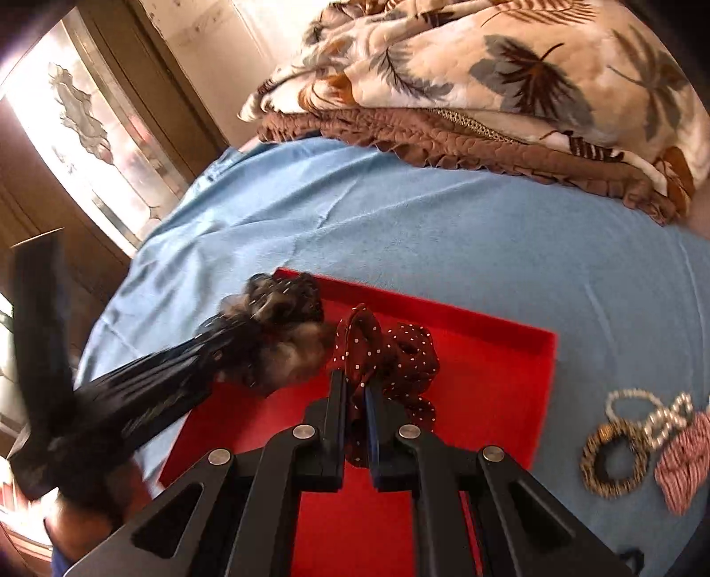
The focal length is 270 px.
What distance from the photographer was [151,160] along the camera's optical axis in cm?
67.4

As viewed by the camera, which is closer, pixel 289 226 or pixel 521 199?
pixel 521 199

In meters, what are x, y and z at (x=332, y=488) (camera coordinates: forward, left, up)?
(0.065, 0.005, -0.051)

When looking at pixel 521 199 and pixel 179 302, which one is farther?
pixel 179 302

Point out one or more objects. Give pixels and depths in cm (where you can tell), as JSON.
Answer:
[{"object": "red tray", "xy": [544, 355], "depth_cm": 14.7}, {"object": "blue bed sheet", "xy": [400, 222], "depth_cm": 27.8}, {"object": "red scrunchie", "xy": [391, 355]}]

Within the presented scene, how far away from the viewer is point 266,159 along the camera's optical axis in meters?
0.428

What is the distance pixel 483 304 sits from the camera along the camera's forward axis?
202 millimetres

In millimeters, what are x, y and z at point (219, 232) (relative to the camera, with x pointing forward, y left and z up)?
(366, 197, 110)

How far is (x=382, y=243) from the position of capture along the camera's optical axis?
0.268 m

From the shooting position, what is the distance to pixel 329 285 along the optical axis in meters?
0.219

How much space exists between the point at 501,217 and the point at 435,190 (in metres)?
0.087

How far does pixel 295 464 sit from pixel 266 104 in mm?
633

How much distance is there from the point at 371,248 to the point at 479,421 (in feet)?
0.614

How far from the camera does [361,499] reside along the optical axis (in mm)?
149

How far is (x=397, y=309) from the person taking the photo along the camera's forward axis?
20.0 cm

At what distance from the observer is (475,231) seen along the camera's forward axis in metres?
0.243

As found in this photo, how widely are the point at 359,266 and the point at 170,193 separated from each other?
3.076ft

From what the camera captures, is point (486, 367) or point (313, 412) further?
point (486, 367)
